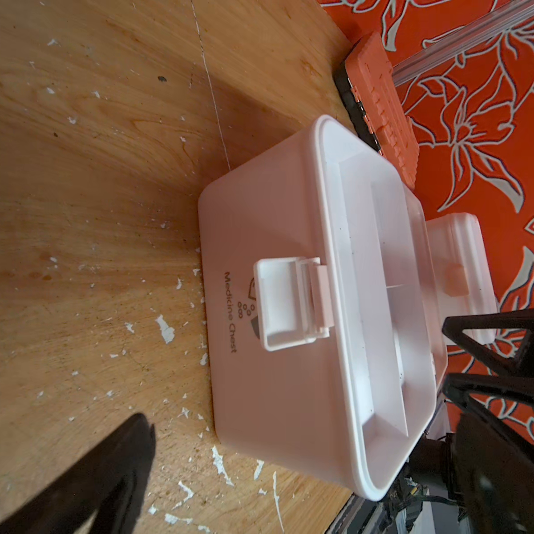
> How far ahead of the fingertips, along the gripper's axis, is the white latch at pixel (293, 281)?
8.1 cm
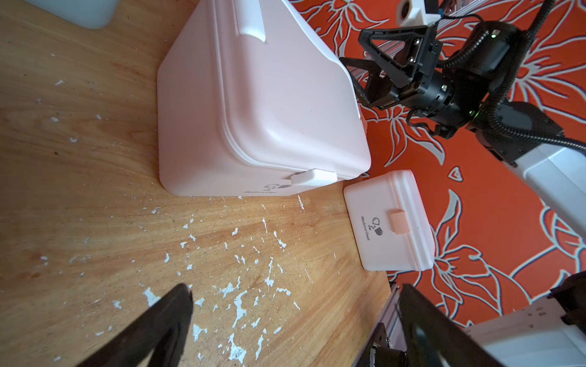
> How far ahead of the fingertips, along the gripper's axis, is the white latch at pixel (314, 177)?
10.5 cm
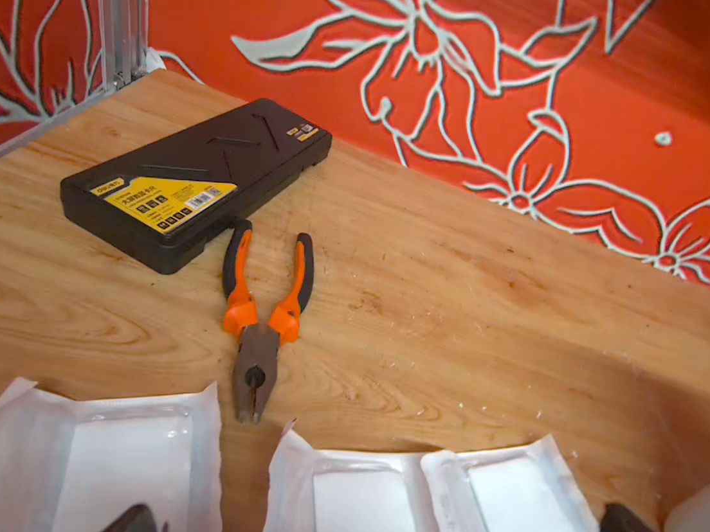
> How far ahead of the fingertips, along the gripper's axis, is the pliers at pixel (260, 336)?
15.4 cm
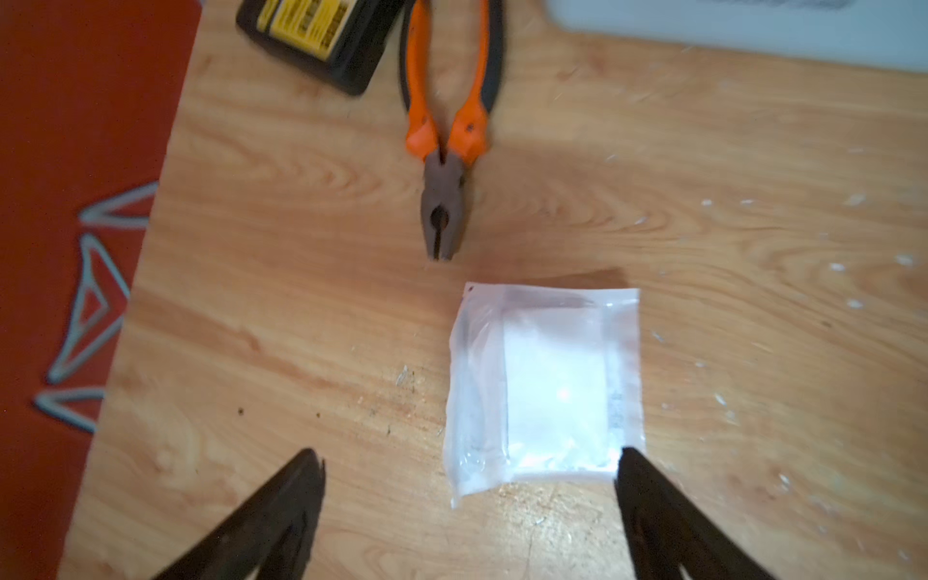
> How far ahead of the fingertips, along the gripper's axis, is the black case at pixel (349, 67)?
16.4 cm
